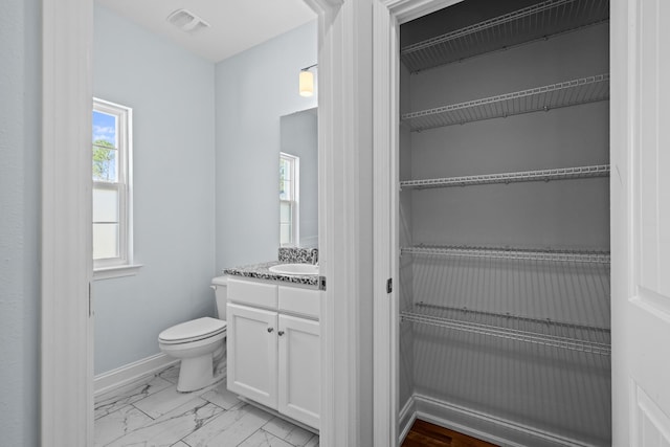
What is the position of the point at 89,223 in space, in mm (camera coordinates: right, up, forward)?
(-434, 0, 568)

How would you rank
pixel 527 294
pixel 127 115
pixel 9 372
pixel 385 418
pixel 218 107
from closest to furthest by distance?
pixel 9 372, pixel 385 418, pixel 527 294, pixel 127 115, pixel 218 107

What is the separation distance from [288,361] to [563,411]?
140cm

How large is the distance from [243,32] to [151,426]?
280cm

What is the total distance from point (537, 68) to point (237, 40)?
222 cm

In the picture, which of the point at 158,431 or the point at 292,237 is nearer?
the point at 158,431

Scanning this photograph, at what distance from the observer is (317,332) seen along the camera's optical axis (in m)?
1.63

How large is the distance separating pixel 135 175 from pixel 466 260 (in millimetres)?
2420

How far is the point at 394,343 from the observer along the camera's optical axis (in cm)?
134

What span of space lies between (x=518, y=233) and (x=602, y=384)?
777 mm

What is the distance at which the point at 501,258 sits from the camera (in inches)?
64.1

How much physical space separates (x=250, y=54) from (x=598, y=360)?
313 cm

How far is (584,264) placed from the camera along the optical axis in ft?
5.03

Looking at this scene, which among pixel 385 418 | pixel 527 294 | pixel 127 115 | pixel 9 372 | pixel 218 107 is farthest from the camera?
pixel 218 107

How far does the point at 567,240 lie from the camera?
1.58m

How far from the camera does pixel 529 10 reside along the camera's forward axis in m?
1.43

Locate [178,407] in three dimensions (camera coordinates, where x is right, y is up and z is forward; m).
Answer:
(-1.00, -1.17, 2.05)

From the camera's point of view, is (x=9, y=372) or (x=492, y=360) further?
(x=492, y=360)

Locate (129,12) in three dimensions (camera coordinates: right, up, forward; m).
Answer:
(-1.49, 1.53, 2.32)

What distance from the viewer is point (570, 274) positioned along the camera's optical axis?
1.57 metres

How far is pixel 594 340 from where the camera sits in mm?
1525

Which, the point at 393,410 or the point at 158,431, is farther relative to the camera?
the point at 158,431

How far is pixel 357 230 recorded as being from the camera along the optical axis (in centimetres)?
123
